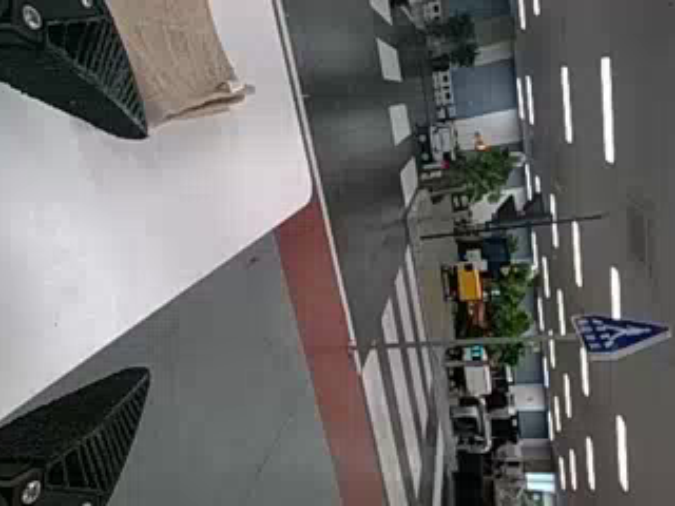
**Question:** Taking the point at (342, 60) as the closer one, how much farther is the point at (644, 435)?
**Answer:** 1.23 metres.

**Question:** Find the depth of the point at (509, 279).
**Answer:** 11.93 metres.

**Question:** What is the Euclidean distance between the point at (509, 279) and the point at (663, 266)?
**Answer:** 7.41 metres.

